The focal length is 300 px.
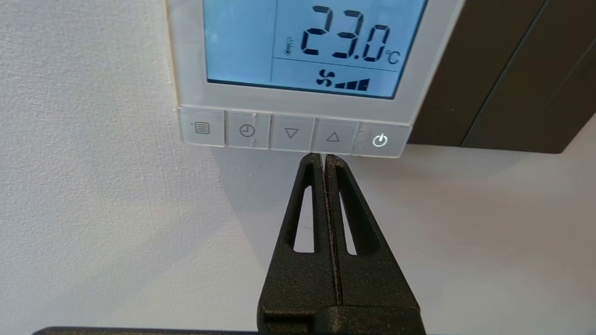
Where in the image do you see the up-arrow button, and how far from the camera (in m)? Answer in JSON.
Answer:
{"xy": [333, 137], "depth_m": 0.113}

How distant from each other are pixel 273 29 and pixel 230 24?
0.01 metres

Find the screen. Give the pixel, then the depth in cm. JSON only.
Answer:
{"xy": [241, 42], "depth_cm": 9.1}

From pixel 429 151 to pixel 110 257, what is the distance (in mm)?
177

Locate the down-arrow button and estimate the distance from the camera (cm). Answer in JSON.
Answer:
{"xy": [290, 134], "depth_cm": 11.2}

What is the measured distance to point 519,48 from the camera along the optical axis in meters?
0.10

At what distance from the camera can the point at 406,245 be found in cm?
17.7

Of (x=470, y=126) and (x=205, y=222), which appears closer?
(x=470, y=126)

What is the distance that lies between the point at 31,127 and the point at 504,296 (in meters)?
0.30

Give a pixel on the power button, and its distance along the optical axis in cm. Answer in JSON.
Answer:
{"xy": [380, 140], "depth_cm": 11.6}

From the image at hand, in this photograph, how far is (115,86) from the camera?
0.11m

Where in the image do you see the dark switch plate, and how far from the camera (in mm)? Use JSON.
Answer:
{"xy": [503, 69], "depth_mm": 109}

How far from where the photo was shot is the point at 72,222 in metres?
0.15

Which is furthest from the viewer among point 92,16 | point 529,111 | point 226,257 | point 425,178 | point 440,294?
point 440,294

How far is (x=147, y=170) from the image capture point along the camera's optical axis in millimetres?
136

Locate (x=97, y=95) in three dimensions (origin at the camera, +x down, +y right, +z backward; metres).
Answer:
(-0.029, -0.076, -0.113)

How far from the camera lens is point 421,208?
0.517 ft

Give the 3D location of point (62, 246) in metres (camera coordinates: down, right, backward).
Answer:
(0.039, -0.125, -0.159)

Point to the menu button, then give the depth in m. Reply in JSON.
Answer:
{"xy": [202, 127], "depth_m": 0.108}

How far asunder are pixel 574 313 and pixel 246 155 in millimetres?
312

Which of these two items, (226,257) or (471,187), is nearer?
(471,187)

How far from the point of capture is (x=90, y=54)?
4.11 inches

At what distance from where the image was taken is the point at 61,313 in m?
0.19
